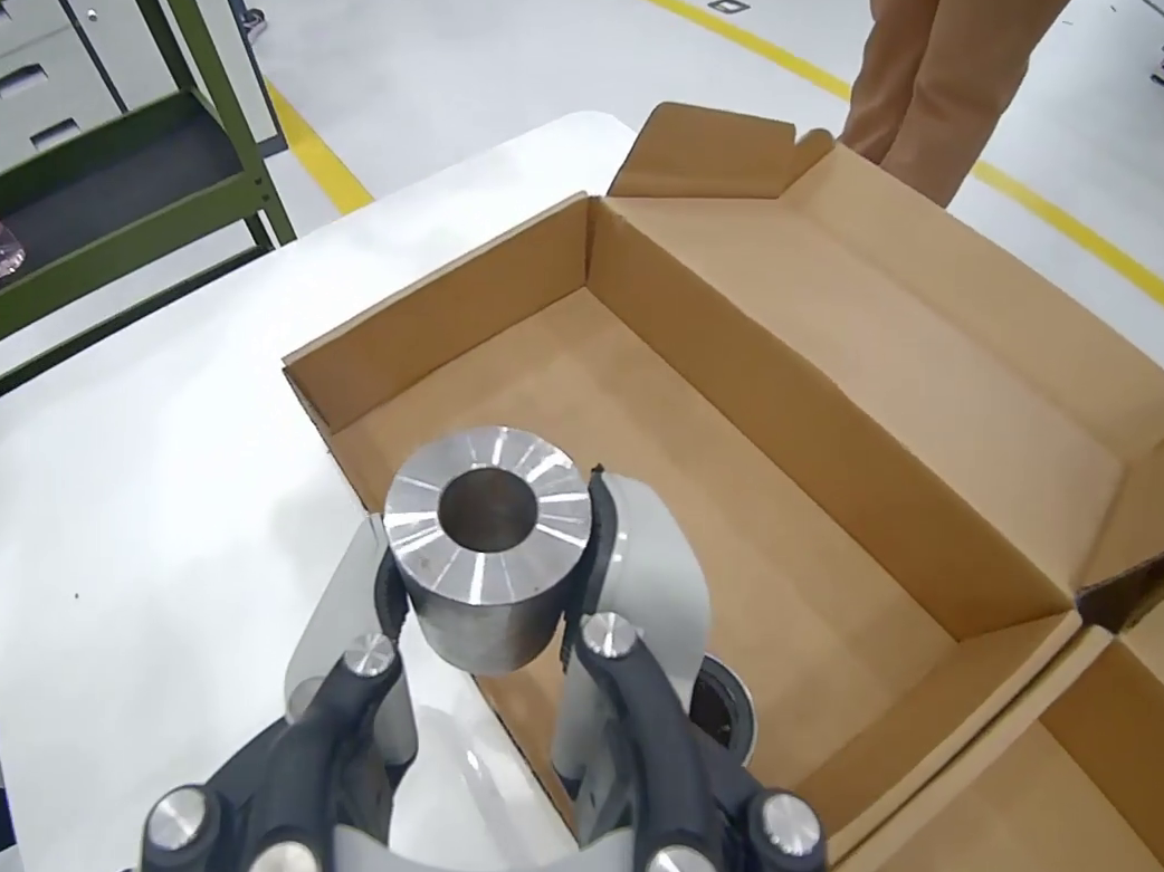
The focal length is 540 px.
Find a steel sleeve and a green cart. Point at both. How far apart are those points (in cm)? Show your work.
Steel sleeve: at (482, 609), depth ≈ 9.9 cm
Green cart: at (35, 207), depth ≈ 80.7 cm
Difference across the image ≈ 91.1 cm
Depth difference = 80.7 − 9.9 = 70.8 cm
Distance = √(difference across the image² + depth difference²) = √(91.1² + 70.8²) = 115.4 cm
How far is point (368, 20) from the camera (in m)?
1.947
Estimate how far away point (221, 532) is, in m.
0.323
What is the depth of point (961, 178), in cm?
84.0
